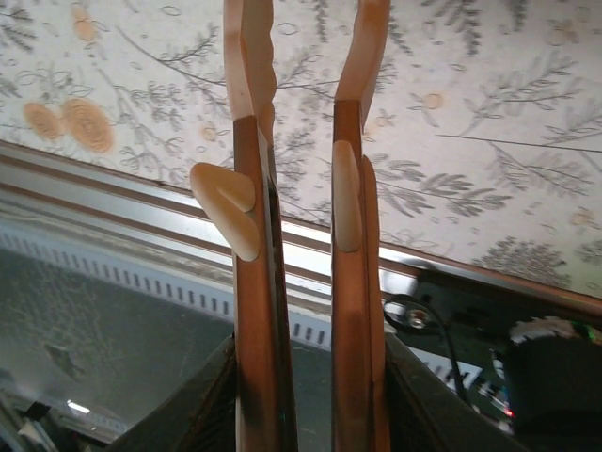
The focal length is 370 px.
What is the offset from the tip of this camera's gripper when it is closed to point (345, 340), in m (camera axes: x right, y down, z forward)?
(0.007, -0.008, -0.018)

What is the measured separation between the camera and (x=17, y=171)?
0.983 feet

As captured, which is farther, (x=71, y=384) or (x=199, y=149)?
(x=71, y=384)

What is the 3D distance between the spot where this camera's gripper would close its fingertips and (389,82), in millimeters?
147

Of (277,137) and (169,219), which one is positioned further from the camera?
(169,219)

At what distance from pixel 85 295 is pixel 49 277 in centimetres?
4.2

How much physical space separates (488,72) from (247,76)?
0.438 feet

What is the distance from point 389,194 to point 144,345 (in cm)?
32.4

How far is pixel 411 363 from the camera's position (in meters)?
0.073

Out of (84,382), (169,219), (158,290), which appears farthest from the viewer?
(84,382)

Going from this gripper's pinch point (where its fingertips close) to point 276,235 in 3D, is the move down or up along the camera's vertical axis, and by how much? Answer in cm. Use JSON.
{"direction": "up", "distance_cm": 3.1}

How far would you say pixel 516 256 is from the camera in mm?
225

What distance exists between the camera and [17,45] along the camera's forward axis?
0.234 meters

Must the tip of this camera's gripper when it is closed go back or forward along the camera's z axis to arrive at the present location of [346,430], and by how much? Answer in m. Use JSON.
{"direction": "back", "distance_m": 0.022}

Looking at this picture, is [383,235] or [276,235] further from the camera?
[383,235]

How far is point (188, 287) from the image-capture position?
32.5 cm

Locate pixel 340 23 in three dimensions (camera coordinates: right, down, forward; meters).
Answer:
(0.018, -0.100, 0.177)

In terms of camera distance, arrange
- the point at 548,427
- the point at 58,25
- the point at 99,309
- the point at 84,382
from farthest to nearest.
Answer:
the point at 84,382 → the point at 99,309 → the point at 58,25 → the point at 548,427

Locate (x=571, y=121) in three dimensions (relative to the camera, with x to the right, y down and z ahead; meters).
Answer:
(0.130, -0.052, 0.175)

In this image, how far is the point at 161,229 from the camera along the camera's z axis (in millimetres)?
293

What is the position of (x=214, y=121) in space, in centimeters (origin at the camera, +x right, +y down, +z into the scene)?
(-5.4, -6.7, 22.7)

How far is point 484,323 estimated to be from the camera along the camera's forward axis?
25.3cm

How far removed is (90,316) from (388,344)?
16.12 inches

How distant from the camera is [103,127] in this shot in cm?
25.3

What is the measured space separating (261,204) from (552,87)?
163 millimetres

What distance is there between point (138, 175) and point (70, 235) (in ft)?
0.374

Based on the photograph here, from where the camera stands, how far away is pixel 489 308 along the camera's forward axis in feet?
0.801
